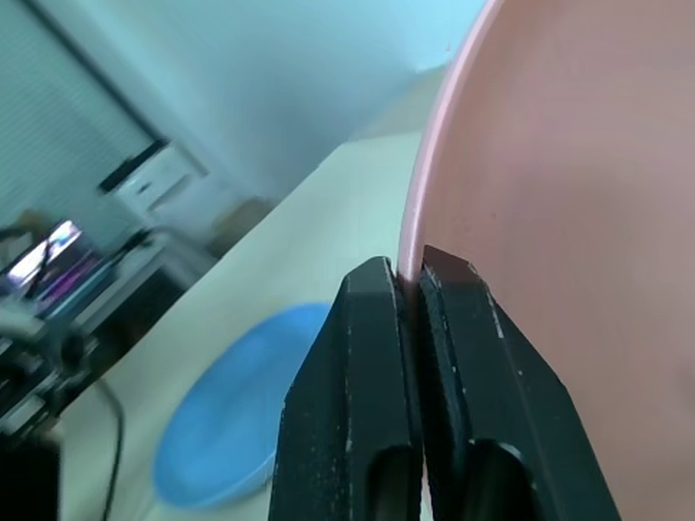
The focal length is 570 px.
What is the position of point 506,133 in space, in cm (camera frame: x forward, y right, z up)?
(11.6, 3.3, 2.6)

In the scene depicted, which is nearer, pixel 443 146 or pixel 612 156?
pixel 443 146

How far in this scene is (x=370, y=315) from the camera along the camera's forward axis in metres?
0.074

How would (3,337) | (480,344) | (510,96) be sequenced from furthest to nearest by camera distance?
1. (3,337)
2. (510,96)
3. (480,344)

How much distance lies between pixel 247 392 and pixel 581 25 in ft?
1.443

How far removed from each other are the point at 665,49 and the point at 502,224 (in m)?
0.066

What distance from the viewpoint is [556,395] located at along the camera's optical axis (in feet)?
0.214

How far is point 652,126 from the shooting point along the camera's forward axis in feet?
0.442

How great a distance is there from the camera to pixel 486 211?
0.113 m

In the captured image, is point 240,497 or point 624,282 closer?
point 624,282

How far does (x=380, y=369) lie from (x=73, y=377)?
12.33 inches

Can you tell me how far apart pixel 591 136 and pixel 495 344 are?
80 mm

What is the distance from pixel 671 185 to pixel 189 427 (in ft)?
1.514

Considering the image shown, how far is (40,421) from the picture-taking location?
0.320 meters

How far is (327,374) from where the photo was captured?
69 millimetres

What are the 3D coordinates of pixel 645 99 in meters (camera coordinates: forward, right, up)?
(0.134, 0.072, 0.039)

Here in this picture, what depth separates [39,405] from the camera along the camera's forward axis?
31.5cm

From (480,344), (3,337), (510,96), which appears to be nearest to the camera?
(480,344)

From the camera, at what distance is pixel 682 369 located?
128mm

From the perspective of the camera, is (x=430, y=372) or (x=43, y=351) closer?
(x=430, y=372)

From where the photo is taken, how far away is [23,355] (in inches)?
12.29

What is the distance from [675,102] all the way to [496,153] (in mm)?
58

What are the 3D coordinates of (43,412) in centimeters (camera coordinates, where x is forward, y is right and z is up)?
(31.7, -16.9, -8.5)
